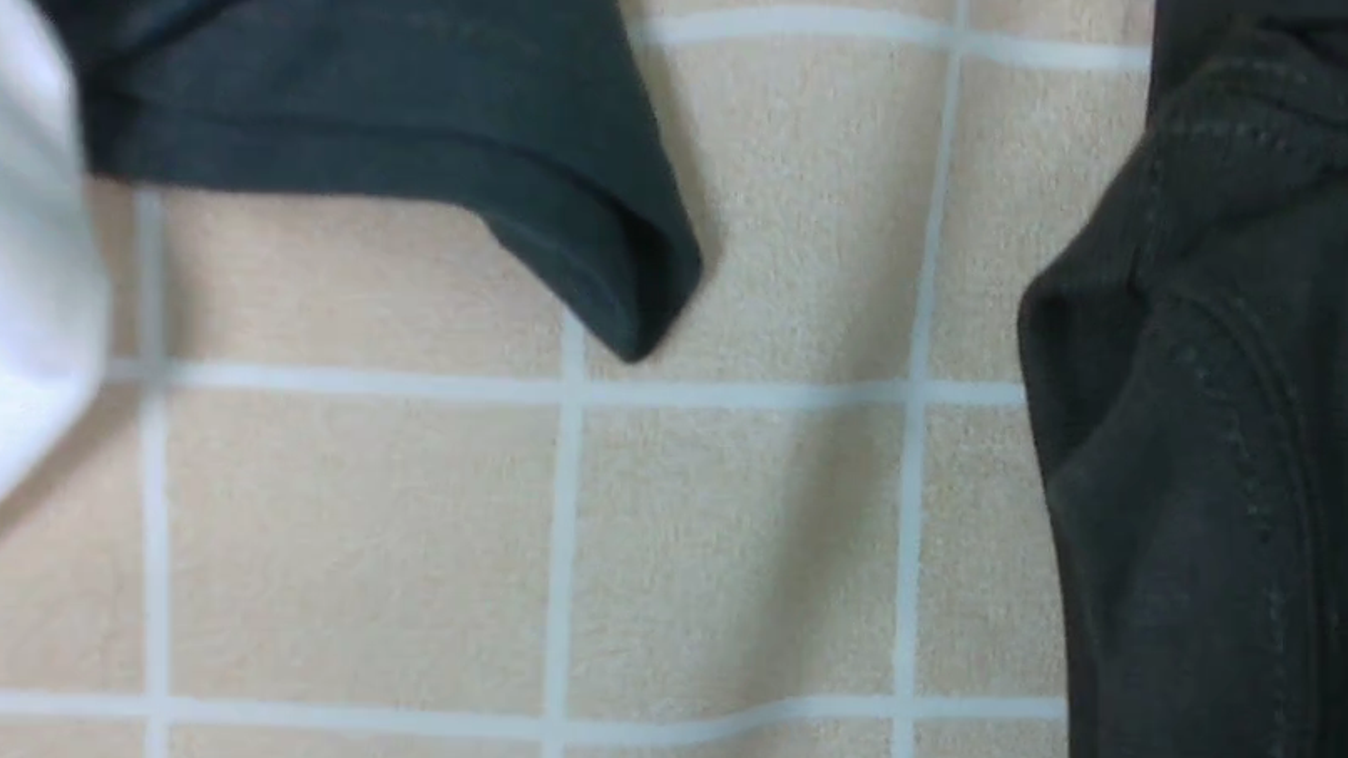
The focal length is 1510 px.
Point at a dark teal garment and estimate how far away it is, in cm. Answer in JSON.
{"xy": [410, 84], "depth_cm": 15.1}
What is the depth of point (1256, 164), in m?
0.162
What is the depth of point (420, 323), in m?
0.169
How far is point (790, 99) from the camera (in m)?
0.165
